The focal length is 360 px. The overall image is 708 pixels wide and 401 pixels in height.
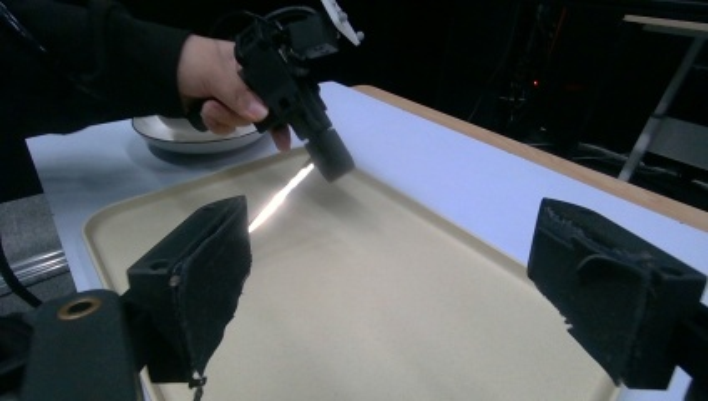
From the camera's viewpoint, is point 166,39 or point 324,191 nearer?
point 166,39

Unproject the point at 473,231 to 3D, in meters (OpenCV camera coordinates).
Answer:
(0.117, 0.031, 0.354)

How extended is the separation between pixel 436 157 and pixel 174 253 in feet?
1.448

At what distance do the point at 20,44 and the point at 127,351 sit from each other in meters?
0.354

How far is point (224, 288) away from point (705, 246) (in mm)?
466

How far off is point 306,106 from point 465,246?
188 millimetres

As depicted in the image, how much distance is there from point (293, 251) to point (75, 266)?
0.172m

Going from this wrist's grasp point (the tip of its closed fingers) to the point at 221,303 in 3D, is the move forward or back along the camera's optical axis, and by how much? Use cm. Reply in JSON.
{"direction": "back", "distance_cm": 3.0}

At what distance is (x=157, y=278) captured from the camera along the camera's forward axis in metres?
0.064

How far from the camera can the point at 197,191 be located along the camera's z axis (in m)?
0.380

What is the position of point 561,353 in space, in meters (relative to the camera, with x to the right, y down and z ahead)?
(0.142, 0.104, 0.245)

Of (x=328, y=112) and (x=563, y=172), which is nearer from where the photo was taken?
(x=563, y=172)

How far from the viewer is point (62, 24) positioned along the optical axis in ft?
0.945

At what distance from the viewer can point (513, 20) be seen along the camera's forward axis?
1.491 m

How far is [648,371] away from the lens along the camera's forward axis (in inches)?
2.53

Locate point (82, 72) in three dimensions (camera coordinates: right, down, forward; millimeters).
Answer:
(-226, -106, 301)

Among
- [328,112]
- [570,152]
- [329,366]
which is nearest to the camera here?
[329,366]

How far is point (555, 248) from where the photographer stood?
0.083 m

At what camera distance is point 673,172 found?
1698 mm

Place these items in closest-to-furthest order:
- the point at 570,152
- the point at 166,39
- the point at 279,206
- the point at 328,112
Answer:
the point at 166,39 < the point at 279,206 < the point at 328,112 < the point at 570,152

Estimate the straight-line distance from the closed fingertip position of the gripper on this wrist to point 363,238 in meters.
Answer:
0.224

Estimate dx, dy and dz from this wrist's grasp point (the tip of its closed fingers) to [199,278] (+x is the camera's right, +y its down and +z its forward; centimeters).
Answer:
(-4.0, 0.9, -4.0)

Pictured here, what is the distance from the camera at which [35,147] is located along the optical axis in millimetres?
443

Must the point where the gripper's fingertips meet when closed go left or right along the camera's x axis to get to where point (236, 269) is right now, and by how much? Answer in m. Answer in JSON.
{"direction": "left", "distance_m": 0.037}

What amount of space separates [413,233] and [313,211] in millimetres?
101

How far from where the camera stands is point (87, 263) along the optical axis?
29.0cm
